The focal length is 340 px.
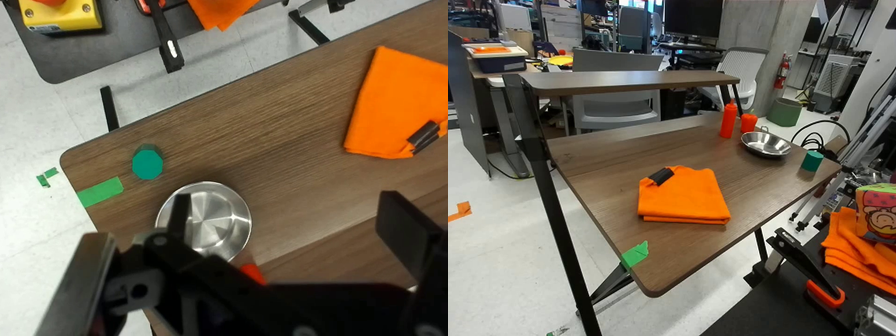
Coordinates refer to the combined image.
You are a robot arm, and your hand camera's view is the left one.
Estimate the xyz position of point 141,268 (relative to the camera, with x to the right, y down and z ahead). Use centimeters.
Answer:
(-2.6, 3.2, 11.0)

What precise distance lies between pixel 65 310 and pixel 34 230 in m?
1.267

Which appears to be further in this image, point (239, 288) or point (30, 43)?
point (30, 43)

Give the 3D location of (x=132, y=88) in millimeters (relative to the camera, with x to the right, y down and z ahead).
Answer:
(-296, -258, 1114)

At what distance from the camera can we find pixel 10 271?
119.7 cm

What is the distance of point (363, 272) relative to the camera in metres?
0.591

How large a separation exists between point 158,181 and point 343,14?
39.07 inches

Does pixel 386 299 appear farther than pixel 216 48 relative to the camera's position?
No

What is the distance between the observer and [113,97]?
111.1 cm

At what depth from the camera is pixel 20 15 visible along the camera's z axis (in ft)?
1.326

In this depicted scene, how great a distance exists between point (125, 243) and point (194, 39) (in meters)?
0.793

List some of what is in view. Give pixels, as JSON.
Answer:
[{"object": "orange-red bottle", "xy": [254, 273]}]

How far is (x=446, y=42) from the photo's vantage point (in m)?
0.496

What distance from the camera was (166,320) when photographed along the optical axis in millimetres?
108

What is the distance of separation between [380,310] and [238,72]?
1.121m

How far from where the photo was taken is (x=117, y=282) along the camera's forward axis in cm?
10.4

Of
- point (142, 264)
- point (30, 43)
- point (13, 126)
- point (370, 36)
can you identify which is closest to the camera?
point (142, 264)

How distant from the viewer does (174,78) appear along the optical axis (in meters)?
1.123
